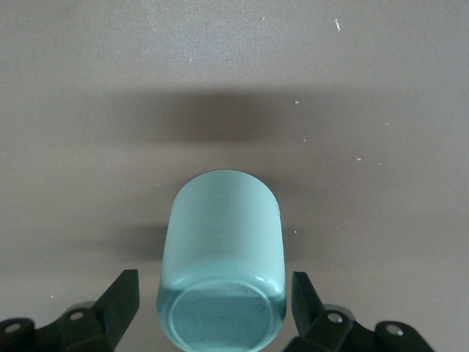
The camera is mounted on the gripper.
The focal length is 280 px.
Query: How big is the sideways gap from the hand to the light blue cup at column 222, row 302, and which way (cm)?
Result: right by 0.5
